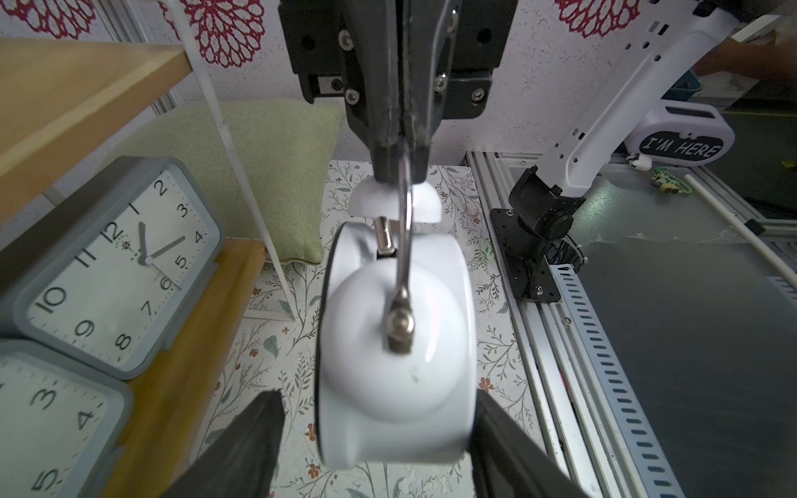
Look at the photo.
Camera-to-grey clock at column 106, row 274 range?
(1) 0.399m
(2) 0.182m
2
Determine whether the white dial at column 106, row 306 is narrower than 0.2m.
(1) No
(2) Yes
2
